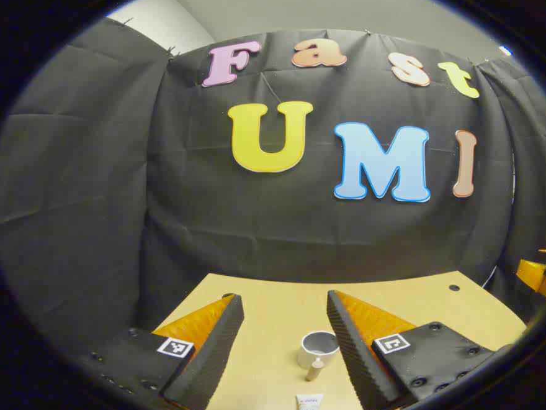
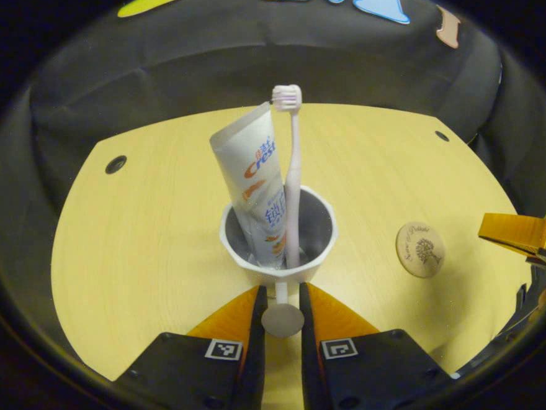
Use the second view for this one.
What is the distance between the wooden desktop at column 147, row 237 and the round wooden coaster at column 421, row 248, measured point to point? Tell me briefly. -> approx 45.2cm
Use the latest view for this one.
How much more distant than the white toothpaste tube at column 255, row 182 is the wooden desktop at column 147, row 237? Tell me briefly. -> It's 16.9cm farther away.
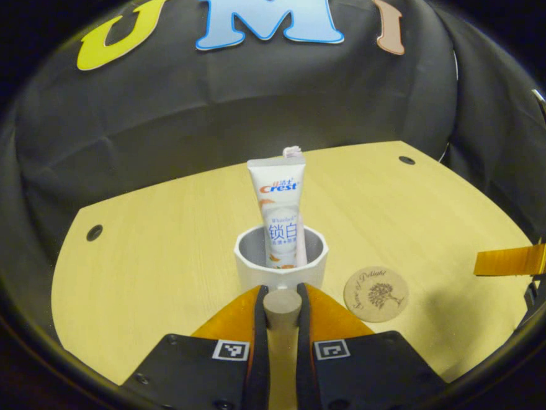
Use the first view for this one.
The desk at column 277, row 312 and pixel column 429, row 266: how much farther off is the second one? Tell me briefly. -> 9.9cm, approximately.
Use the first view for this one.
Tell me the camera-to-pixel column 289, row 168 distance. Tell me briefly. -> Depth: 76.0cm.
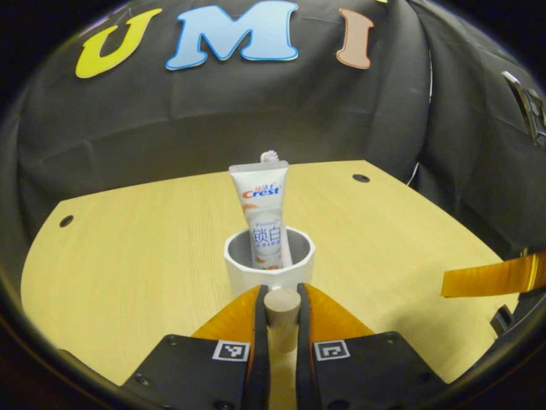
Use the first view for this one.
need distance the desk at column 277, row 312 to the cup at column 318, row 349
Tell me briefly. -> It comes to 22.2cm.
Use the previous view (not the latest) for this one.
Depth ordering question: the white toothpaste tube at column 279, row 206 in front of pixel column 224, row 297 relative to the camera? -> Yes.
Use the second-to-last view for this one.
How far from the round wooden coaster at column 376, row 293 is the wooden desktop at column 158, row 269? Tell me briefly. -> 37.1cm or so.
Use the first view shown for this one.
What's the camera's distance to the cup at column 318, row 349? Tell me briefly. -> 34.7cm or so.
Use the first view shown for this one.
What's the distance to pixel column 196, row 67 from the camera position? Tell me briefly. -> That's 83.0cm.
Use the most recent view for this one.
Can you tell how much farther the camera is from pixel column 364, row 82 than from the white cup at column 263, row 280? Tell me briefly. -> My estimate is 40.5cm.
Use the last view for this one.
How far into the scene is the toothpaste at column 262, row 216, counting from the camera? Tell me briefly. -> I'd estimate 15.0cm.
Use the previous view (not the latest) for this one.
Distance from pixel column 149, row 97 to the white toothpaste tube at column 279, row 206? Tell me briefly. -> approx 51.9cm
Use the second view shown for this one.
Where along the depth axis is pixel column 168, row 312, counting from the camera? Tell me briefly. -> Around 20.4cm.
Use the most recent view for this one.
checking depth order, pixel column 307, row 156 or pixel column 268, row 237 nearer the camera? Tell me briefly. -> That would be pixel column 268, row 237.
